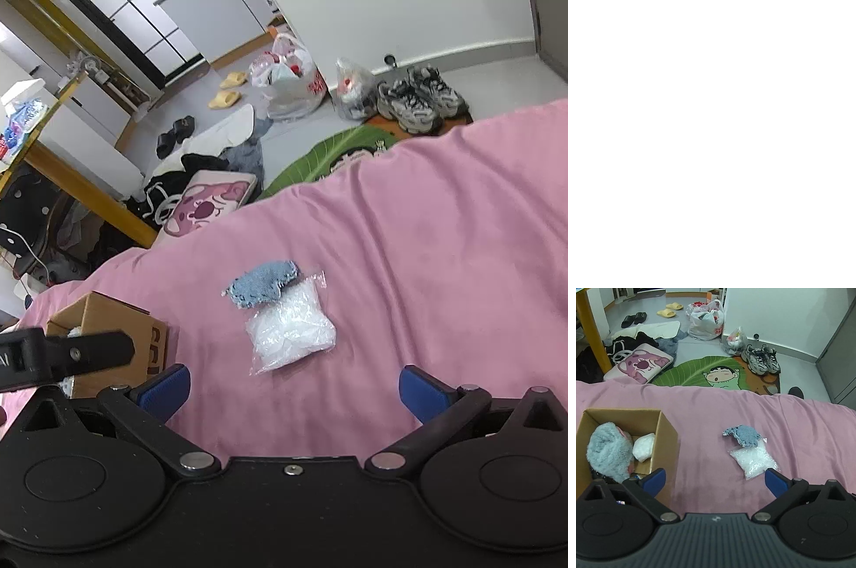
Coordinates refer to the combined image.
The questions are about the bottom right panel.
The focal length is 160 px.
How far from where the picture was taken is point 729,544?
0.147ft

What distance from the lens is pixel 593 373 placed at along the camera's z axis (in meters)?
0.76

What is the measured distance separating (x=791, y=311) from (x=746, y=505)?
1.25 metres

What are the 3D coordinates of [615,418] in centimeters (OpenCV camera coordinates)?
(-15.9, -1.6, 21.7)

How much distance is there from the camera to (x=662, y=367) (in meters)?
0.88

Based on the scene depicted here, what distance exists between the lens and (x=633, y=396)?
1.019ft

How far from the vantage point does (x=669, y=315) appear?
124.5cm

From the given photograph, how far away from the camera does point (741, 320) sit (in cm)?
98.3

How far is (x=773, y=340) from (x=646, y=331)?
3.507 feet

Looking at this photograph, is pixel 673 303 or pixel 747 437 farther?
pixel 673 303

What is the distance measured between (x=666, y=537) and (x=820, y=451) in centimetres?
35.3

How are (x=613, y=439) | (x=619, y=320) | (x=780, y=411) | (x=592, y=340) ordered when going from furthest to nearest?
(x=619, y=320) → (x=592, y=340) → (x=780, y=411) → (x=613, y=439)

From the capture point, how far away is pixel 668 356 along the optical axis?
2.989ft

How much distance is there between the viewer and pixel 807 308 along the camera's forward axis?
0.77 m

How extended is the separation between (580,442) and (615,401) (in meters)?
0.14

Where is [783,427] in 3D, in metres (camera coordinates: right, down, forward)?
(0.138, -0.003, 0.311)

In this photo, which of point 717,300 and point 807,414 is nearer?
point 807,414

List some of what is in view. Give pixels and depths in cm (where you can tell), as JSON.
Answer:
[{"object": "yellow table leg", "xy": [592, 335]}, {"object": "fluffy grey-blue plush", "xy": [607, 454], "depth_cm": 19.4}, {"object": "pink pillow", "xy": [640, 363], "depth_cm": 82.1}, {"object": "cardboard box", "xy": [666, 426], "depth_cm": 20.7}, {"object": "green cartoon mat", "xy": [717, 374], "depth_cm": 96.7}, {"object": "pink bed cover", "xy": [803, 426], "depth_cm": 32.2}]
